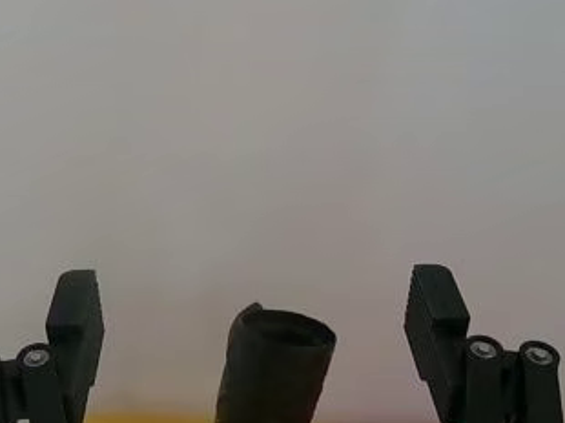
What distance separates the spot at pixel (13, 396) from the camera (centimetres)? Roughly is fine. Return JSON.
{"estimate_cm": 14}

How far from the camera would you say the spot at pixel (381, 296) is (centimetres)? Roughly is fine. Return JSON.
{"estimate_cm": 49}

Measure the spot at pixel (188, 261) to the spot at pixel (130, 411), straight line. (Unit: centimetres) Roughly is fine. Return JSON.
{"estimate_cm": 12}

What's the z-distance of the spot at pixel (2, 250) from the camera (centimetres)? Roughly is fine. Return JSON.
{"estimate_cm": 42}

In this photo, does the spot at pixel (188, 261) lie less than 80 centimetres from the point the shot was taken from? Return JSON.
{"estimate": true}

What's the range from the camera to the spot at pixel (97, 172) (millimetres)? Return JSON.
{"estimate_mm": 419}

